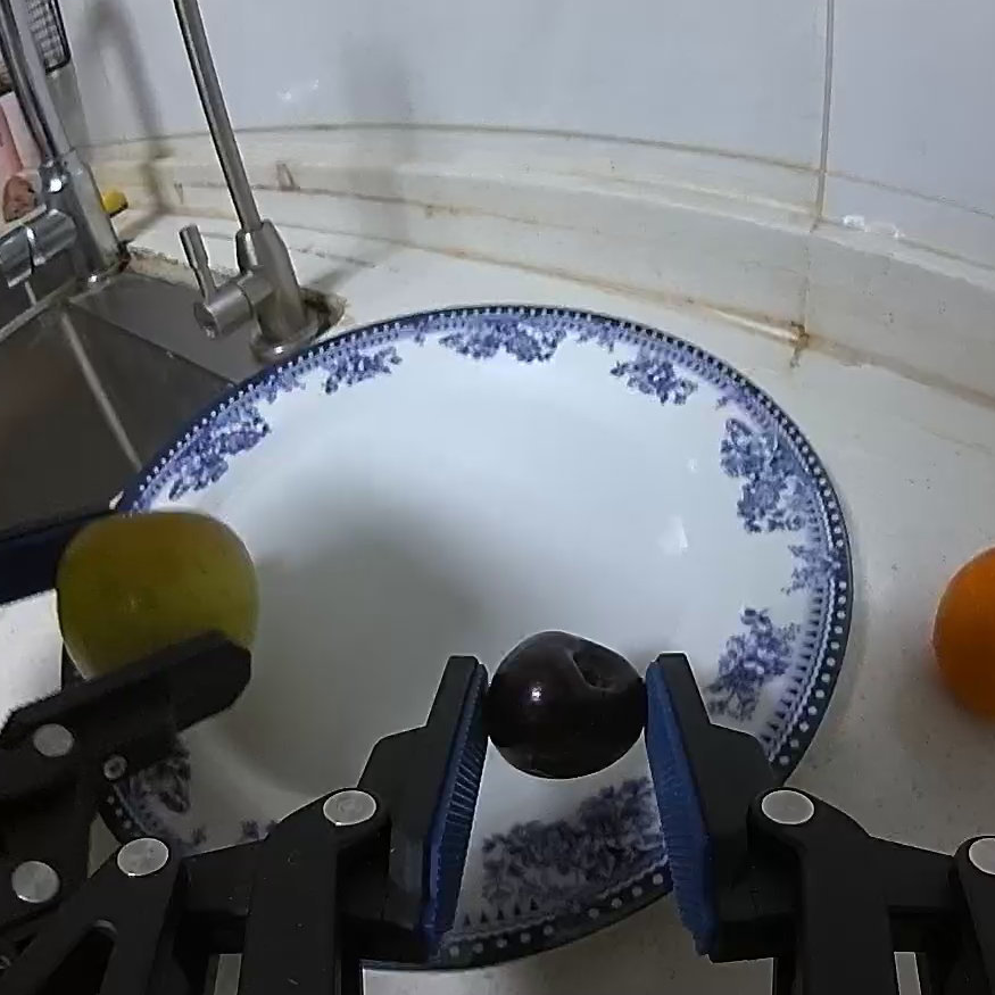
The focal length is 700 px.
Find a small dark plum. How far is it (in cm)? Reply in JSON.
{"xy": [564, 702], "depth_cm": 10.7}
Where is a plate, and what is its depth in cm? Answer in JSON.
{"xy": [450, 481], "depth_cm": 20.2}
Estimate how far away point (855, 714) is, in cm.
14.3
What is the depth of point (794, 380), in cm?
23.0
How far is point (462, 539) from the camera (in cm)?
18.6
